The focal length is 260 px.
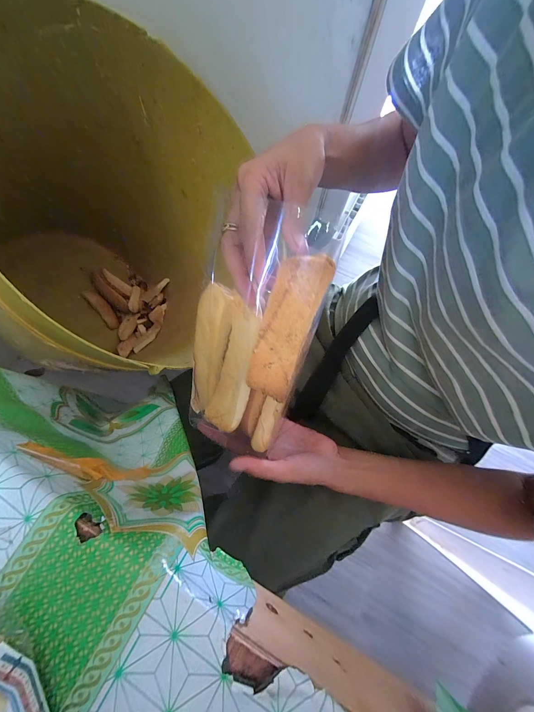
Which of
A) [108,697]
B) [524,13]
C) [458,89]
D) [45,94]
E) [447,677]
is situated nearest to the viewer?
[108,697]

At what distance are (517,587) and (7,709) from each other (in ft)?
2.041

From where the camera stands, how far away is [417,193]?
0.713 ft

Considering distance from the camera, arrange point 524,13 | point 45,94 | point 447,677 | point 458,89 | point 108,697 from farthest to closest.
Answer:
point 447,677 → point 45,94 → point 458,89 → point 524,13 → point 108,697

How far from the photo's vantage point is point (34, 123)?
37.5 centimetres

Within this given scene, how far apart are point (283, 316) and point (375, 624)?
2.665 feet

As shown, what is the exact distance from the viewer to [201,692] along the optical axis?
0.106 metres

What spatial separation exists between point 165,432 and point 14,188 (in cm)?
55.8

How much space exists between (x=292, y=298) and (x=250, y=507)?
225 millimetres

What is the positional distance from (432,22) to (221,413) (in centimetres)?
36.5

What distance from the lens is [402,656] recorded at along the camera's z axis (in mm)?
593

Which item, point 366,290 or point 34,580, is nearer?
point 34,580

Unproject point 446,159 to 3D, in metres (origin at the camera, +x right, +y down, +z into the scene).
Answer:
(0.125, -0.137, 0.192)

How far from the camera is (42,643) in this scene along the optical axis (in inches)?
4.23

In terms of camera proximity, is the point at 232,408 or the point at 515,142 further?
the point at 232,408

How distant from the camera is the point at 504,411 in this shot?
209 mm

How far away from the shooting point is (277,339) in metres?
0.217

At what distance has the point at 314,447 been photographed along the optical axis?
1.001 feet

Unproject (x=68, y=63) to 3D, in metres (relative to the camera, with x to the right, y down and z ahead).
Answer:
(-0.245, -0.358, 0.316)

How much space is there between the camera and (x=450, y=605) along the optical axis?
2.052 ft

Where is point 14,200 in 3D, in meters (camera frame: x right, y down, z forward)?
(-0.482, -0.295, 0.484)

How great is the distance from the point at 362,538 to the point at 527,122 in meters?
0.382

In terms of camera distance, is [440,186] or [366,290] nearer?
[440,186]
